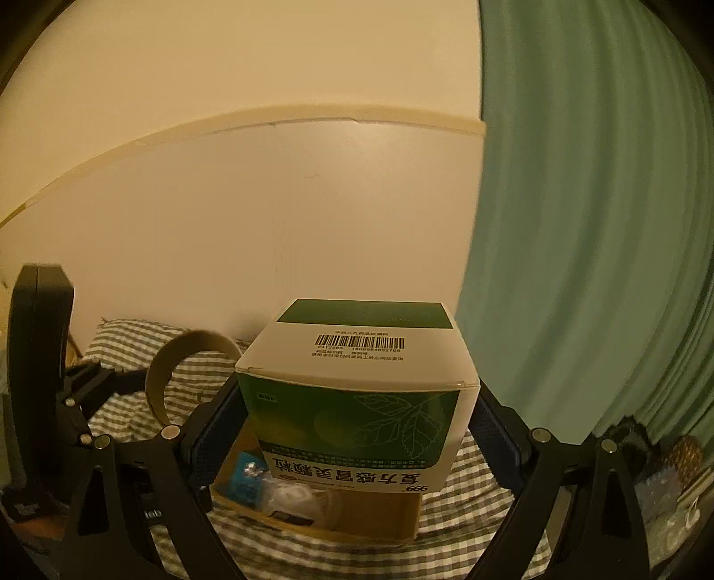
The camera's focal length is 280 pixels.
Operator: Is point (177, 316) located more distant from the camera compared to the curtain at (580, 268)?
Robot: Yes.
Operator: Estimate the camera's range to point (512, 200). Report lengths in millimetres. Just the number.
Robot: 408
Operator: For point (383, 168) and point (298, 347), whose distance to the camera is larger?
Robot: point (383, 168)
